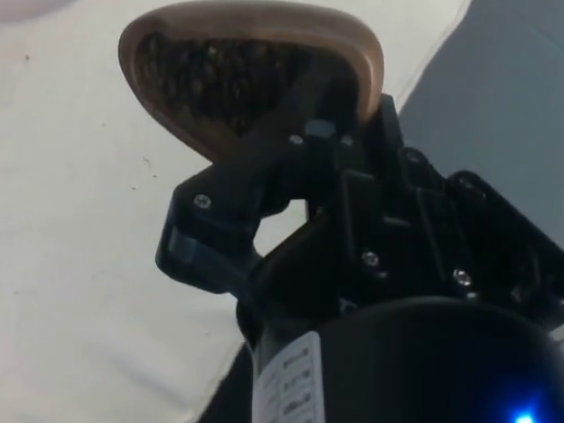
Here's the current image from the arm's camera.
Q: Which has more distance from the camera: point x=0, y=339 or point x=104, y=335?
A: Point x=104, y=335
Q: Which has more distance from the camera: point x=64, y=369 or point x=10, y=75?
A: Point x=64, y=369
Q: Which has more distance from the camera: point x=95, y=24 or point x=88, y=153?
A: Point x=88, y=153
Q: Please tell me the depth of point x=180, y=306 as seen from the camera.
A: 73.8 centimeters
Q: Estimate the distance that separates point x=180, y=306 and point x=88, y=153.
A: 28.5 centimeters
